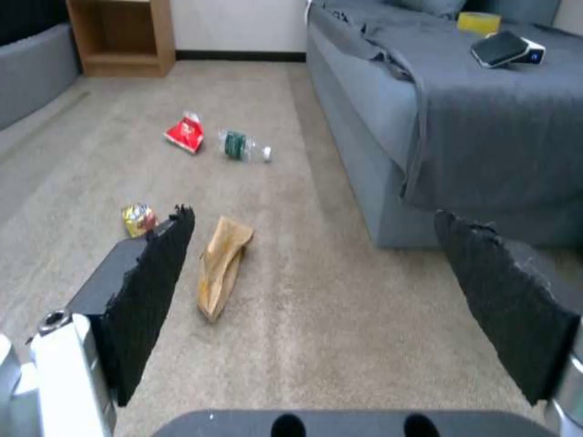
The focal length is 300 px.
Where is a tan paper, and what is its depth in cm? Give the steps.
Location: (221, 266)
Opposite edges: (200, 262), (237, 276)
Size in pixels = √((237 - 200)² + (276 - 262)²) = 40 px
Physical size ≈ 8.2 cm
Depth = focal length · physical size / size in pixels = 300 · 8.2 / 40 = 61.5 cm
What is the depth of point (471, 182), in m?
0.554
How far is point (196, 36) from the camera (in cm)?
177.8
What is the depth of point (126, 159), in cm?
94.9
